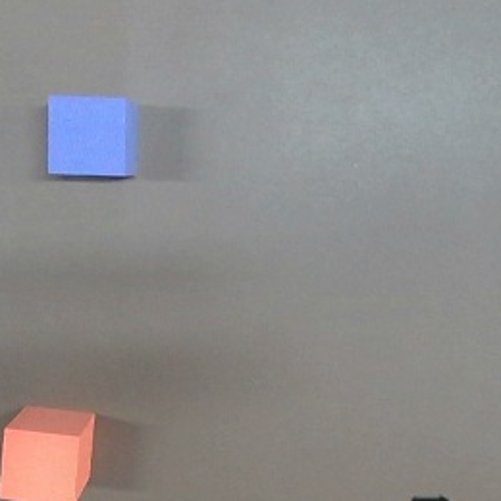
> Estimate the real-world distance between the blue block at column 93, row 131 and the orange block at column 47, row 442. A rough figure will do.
approx 25cm
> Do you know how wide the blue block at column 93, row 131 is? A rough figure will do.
It measures about 7cm.
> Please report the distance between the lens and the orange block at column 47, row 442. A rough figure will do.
59cm, roughly.
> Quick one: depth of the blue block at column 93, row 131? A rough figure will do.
56cm.
